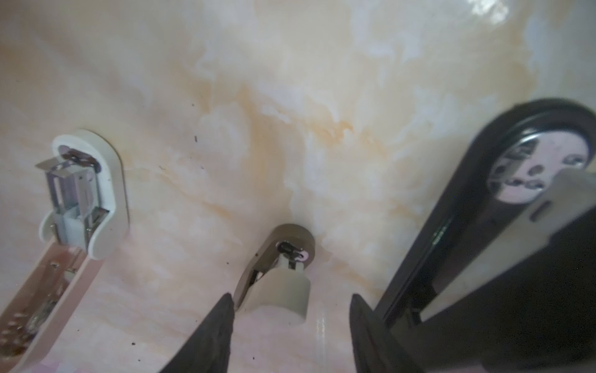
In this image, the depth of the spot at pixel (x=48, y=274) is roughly 4.2 in.
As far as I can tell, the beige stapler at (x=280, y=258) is 4.4 in from the camera.
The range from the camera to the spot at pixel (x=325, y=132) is 3.4 in.
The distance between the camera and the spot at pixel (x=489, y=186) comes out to 3.2 in.
